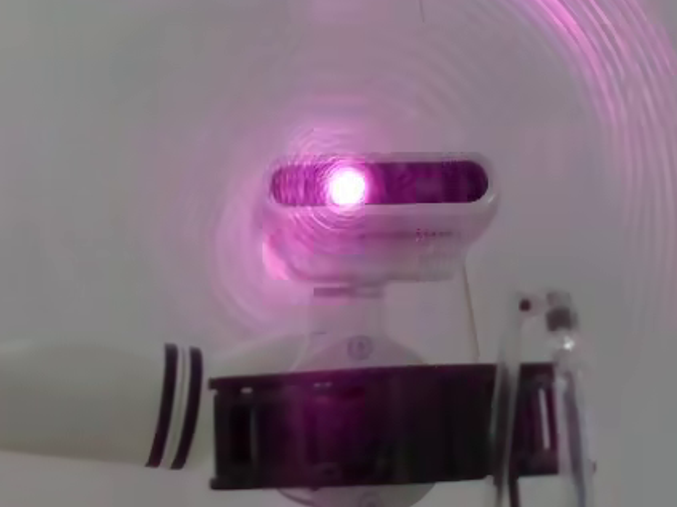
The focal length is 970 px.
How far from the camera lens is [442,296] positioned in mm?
725

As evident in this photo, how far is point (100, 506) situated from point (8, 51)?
1.159 feet

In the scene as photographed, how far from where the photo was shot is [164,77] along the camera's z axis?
729 mm

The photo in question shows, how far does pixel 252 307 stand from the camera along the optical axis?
2.399 ft

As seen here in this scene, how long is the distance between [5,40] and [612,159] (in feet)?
1.53

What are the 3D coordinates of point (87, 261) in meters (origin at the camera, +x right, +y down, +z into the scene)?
(-0.191, 0.006, 0.737)

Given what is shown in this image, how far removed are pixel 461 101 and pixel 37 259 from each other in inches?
13.49

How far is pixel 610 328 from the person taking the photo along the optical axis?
28.29 inches

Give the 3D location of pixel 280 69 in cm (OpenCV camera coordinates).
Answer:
(-4.3, -13.9, 72.3)

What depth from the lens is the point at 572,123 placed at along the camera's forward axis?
2.340 feet

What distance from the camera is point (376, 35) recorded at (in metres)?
0.72

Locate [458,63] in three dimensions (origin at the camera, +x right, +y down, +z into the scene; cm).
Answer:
(8.9, -14.2, 71.6)

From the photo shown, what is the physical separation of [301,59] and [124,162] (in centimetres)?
15.6

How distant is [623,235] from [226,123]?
1.002 ft

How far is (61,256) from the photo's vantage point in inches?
29.05

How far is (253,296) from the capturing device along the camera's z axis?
28.77 inches

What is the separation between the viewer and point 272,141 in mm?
726

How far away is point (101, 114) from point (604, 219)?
1.261ft
